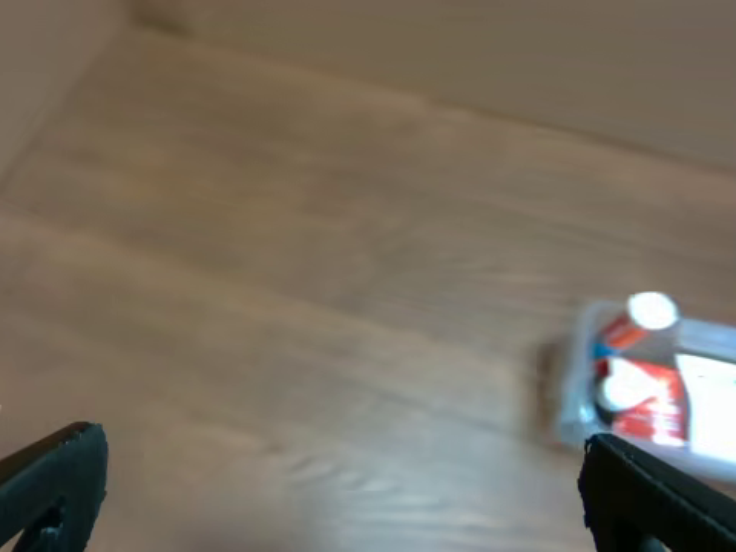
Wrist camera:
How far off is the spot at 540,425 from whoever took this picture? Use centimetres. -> 53.8 centimetres.
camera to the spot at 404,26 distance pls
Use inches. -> 26.1 inches.
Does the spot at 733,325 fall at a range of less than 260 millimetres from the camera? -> Nope.
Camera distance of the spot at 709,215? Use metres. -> 0.685 metres.
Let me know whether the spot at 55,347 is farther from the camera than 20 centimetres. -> Yep.
